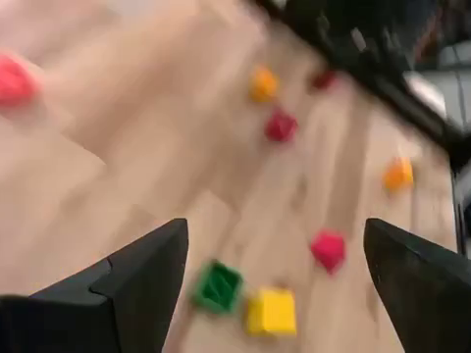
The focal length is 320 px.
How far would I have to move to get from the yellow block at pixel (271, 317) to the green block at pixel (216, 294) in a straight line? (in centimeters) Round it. 5
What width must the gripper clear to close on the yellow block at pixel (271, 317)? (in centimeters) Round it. 4
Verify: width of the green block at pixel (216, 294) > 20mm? yes
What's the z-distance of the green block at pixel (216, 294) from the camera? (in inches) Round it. 10
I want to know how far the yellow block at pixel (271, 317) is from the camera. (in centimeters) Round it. 24
